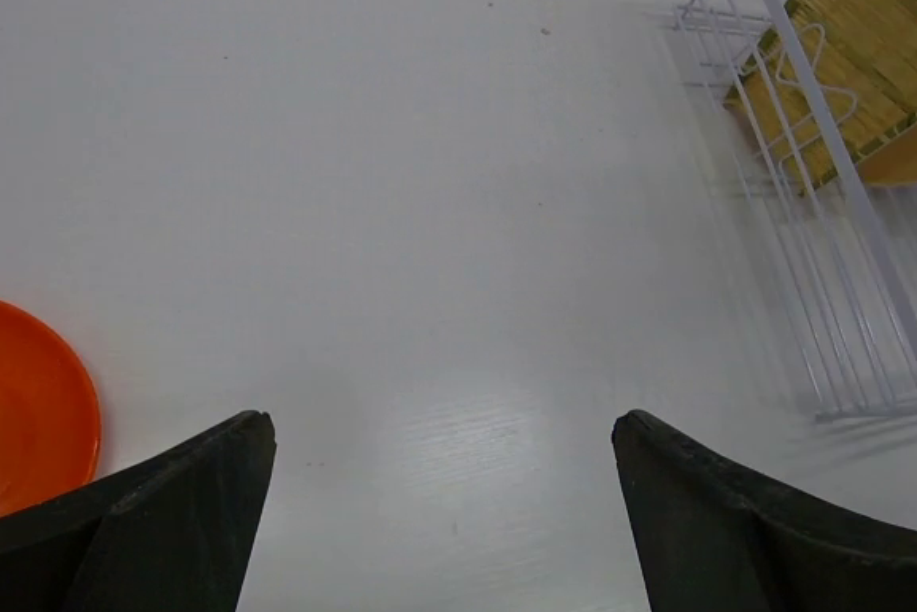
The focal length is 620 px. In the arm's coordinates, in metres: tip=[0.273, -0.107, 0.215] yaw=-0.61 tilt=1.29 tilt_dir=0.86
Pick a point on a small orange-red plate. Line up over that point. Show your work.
Small orange-red plate: at (11, 407)
Going straight down, the gripper lands at: (342, 519)
Gap right in the image ≈ -0.161 m
Gap up in the image ≈ 0.045 m
Image right, in the arm's axes = (cos(yaw), sin(yaw)) = (cos(-0.61), sin(-0.61)) = (0.820, -0.573)
Image up, in the arm's axes = (-sin(yaw), cos(yaw)) = (0.573, 0.820)
Move = gap right × image right + gap up × image up = -0.161 × (0.820, -0.573) + 0.045 × (0.573, 0.820) = (-0.106, 0.129) m
Goal = tip + move = (0.273, -0.107) + (-0.106, 0.129) = (0.167, 0.022) m
Length of the move = √((-0.106)² + 0.129²) = 0.167 m
Lined up before the move (within 0.02 m)? 0.167 ≥ 0.02, so no
